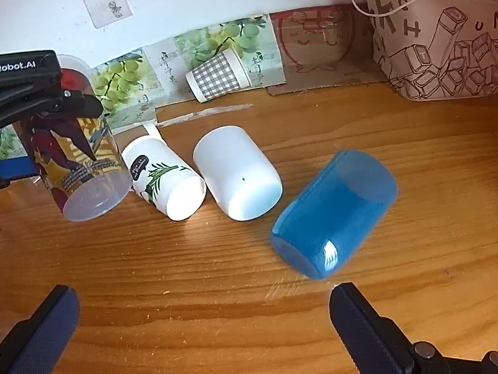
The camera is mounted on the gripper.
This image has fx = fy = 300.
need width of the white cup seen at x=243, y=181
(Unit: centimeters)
Best guess: 6.2 cm.
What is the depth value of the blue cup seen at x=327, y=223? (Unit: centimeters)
That's 20.4 cm.
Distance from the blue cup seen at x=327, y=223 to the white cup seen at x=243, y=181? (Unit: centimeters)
My estimate is 8.5 cm.
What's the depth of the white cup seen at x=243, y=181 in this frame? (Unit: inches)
Maybe 10.2 in.
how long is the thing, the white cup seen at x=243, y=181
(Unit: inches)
Roughly 3.9 in at its longest.
